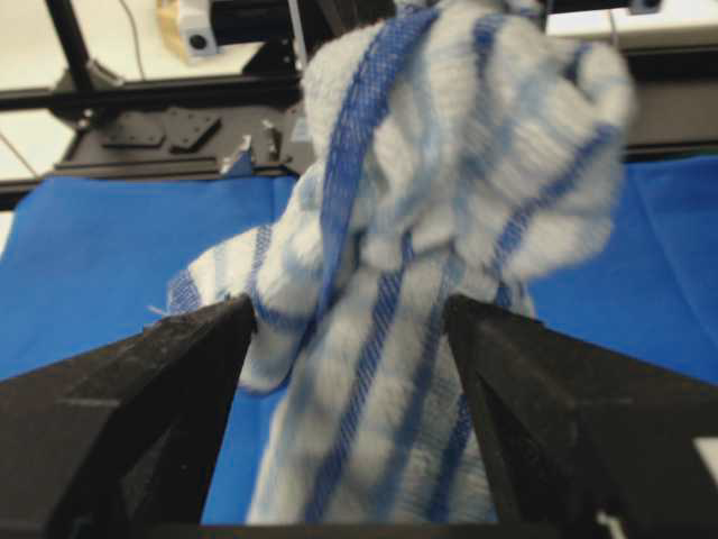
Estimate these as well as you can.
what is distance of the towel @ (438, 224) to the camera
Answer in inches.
~5.6 inches
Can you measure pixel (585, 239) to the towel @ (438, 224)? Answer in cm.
~2.8 centimeters
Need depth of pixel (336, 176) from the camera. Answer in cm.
~13.7 centimeters
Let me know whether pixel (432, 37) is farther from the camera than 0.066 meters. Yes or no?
Yes
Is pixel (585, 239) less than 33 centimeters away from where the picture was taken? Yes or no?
Yes
